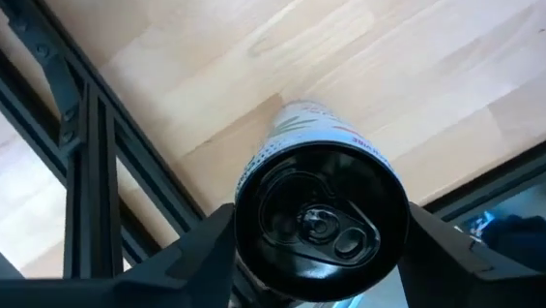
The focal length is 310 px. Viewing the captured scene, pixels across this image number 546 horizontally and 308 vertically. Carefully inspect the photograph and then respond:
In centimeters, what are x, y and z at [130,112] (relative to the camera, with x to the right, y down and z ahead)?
(-11.5, -3.3, 25.5)

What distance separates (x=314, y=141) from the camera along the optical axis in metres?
0.090

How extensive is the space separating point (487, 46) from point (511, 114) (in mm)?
55

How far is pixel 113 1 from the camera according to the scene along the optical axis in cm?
23.3

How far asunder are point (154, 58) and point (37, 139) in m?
0.117

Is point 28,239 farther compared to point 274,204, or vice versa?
point 28,239

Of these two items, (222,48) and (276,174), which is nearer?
(276,174)

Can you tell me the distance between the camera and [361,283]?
0.096 metres

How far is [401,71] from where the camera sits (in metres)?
0.230

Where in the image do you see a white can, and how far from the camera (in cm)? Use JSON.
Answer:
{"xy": [320, 209], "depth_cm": 9.2}

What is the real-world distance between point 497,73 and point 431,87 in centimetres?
4.6

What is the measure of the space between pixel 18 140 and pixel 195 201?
160 millimetres

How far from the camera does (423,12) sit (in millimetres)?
218

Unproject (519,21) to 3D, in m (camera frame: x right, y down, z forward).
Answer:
(0.170, -0.091, 0.215)

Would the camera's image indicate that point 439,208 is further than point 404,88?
Yes

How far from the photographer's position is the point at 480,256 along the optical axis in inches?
2.59

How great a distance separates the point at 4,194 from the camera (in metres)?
0.285

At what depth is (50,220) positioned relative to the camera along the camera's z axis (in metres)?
0.289
